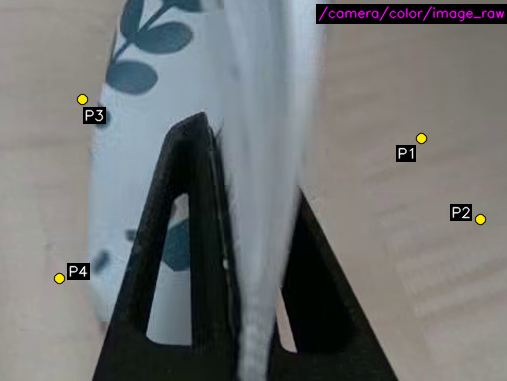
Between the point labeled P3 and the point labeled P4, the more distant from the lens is the point labeled P3.
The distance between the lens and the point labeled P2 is 221 mm.
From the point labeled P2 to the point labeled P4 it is 129 mm.
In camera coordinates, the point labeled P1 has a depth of 232 mm.
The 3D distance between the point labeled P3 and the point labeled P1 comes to 111 mm.
